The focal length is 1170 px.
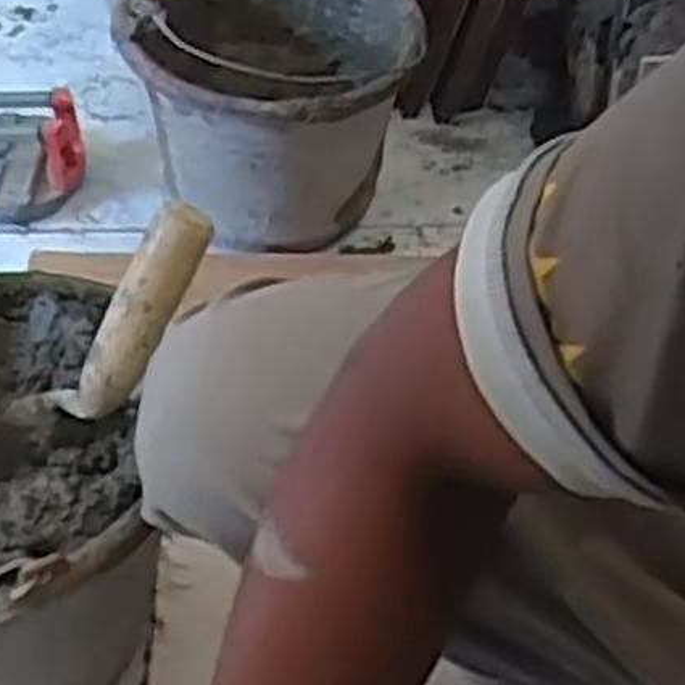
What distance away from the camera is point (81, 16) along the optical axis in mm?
1349

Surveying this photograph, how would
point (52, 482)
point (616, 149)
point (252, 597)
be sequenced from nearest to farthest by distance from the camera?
point (616, 149)
point (252, 597)
point (52, 482)

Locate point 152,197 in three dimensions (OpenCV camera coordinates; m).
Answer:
(-0.182, -0.139, 1.112)

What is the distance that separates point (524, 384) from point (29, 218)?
836mm

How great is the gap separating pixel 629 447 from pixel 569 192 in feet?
0.232

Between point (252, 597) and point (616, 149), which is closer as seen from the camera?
point (616, 149)

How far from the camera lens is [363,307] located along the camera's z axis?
0.533 m

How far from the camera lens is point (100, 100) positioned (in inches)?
48.40

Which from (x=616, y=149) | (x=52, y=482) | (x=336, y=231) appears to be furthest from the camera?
(x=336, y=231)

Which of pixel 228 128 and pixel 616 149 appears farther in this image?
pixel 228 128

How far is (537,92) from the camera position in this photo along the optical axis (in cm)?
125.6

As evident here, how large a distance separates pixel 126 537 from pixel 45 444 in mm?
110

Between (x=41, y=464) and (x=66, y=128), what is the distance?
48.1 cm

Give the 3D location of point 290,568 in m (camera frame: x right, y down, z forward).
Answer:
(-0.018, 0.077, 0.414)

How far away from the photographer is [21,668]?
73.3 cm

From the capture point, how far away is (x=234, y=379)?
51.5 cm

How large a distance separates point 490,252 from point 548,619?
23.1 cm

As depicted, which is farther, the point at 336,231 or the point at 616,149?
the point at 336,231

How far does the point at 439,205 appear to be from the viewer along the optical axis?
1.122 meters

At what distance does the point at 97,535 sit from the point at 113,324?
11.2cm

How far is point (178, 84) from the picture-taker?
90.1 cm

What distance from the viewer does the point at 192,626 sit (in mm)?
828

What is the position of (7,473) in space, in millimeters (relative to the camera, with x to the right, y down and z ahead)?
(-200, 78, 693)
